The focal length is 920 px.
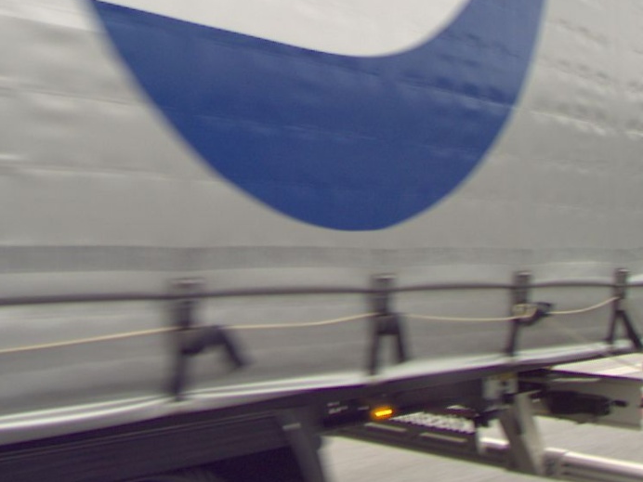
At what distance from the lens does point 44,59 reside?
179 cm

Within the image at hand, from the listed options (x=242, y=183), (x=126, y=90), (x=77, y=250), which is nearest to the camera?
(x=126, y=90)

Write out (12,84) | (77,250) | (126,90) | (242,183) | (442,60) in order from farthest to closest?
(442,60), (242,183), (77,250), (126,90), (12,84)

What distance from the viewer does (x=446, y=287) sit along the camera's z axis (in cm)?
280

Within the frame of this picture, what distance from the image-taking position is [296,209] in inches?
86.3

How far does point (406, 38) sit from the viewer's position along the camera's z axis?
106 inches

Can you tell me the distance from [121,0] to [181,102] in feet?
0.85

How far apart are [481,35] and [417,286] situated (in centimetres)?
83

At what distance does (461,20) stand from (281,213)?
1.08 metres

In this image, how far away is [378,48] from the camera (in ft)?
7.74

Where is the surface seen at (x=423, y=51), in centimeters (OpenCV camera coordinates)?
(28, -53, 277)

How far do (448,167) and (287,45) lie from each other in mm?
944

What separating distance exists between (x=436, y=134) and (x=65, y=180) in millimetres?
1361

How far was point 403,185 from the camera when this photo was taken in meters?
2.55

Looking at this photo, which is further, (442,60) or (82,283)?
(442,60)

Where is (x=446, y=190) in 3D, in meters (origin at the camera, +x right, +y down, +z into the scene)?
(0.36, -0.14, 2.83)

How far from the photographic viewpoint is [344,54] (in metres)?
2.42

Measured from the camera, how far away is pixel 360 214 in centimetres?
242

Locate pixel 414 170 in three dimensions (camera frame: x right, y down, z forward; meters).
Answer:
(0.25, -0.19, 2.70)

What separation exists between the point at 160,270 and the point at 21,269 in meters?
0.32

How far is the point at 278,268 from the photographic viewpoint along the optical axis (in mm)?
2253

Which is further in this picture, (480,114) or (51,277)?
(480,114)

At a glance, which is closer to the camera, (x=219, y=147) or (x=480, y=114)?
(x=219, y=147)
